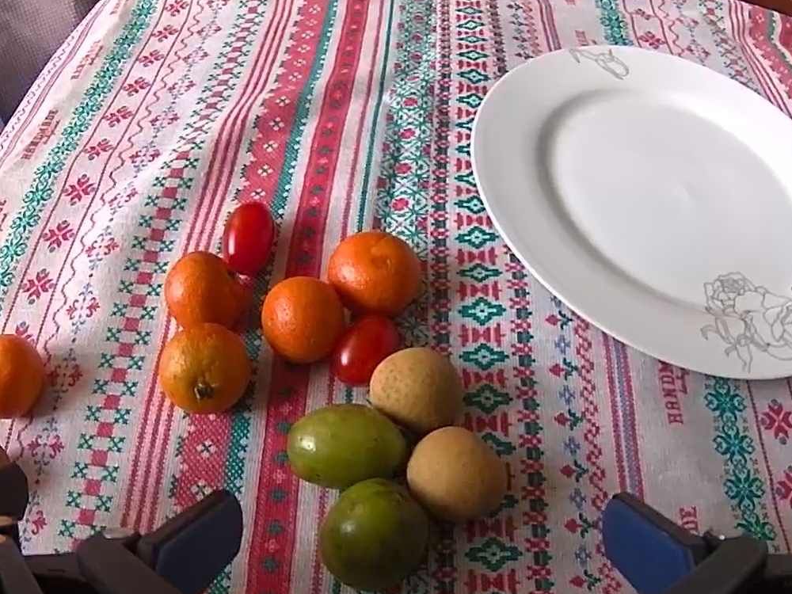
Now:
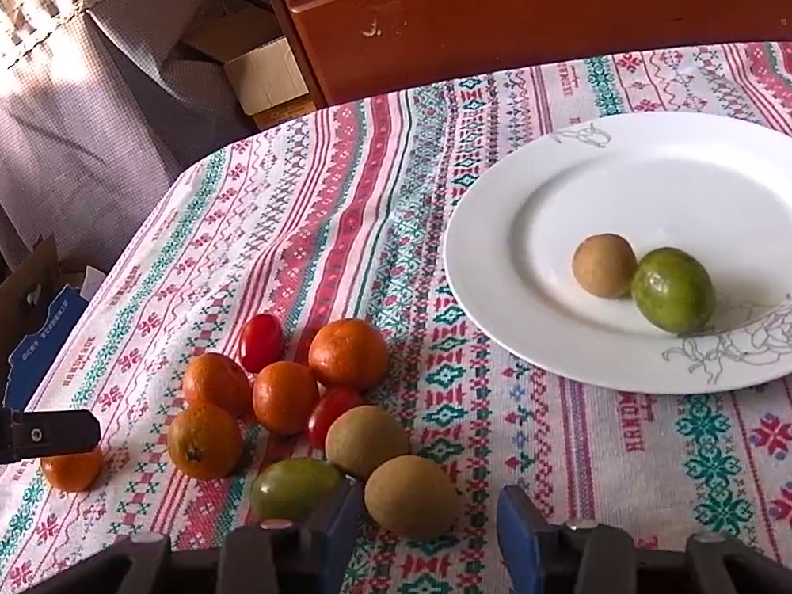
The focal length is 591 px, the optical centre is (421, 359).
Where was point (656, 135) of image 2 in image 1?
[672, 81]
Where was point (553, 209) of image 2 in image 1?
[575, 136]
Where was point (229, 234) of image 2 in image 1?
[173, 83]
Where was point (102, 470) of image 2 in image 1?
[45, 387]
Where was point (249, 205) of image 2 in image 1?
[195, 50]
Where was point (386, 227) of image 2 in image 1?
[383, 112]
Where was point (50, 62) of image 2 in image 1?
out of view
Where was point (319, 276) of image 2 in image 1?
[305, 157]
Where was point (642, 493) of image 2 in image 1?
[684, 466]
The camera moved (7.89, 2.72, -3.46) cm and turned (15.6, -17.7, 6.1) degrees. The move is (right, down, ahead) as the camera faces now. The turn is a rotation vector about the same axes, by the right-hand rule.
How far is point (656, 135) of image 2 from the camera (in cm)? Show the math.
In image 1: (672, 81)
Lens distortion: too large to triangulate
Depth ~ 29.4 cm
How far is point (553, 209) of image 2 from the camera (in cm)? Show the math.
In image 1: (575, 136)
Lens distortion: too large to triangulate
Depth ~ 28.3 cm
